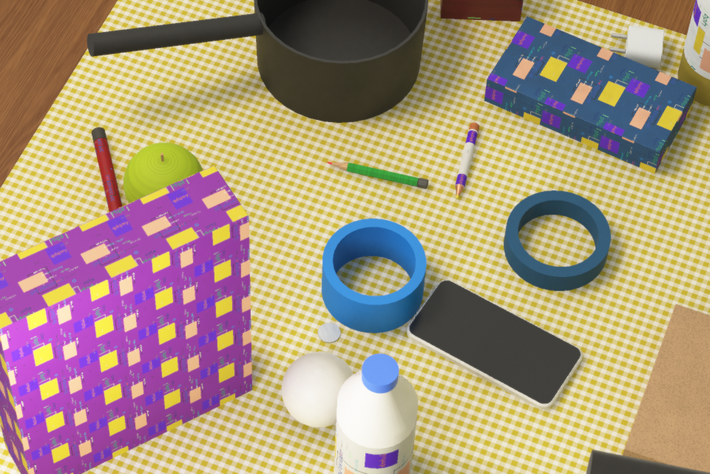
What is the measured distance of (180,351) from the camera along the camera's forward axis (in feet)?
5.695

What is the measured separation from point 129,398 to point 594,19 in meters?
0.676

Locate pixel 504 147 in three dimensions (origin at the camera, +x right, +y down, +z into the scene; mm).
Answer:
(146, -87, 2023)

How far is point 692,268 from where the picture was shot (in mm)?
1948

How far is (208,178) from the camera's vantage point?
1652 millimetres

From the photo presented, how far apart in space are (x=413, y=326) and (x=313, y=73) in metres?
0.268

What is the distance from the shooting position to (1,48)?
328.8 centimetres

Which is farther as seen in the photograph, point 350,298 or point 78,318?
point 350,298

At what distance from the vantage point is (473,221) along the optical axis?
197.1 centimetres

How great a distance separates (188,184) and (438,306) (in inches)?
13.71

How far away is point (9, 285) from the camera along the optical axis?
1589mm

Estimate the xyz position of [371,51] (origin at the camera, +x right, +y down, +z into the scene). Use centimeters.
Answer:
(1.7, -18.7, 208.1)

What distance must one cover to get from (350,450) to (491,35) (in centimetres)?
55.6

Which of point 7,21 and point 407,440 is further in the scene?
point 7,21

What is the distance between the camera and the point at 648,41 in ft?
6.808

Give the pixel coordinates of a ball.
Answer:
(314, 388)

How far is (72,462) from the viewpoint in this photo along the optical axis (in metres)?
1.781

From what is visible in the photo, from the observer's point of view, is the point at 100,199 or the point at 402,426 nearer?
the point at 402,426
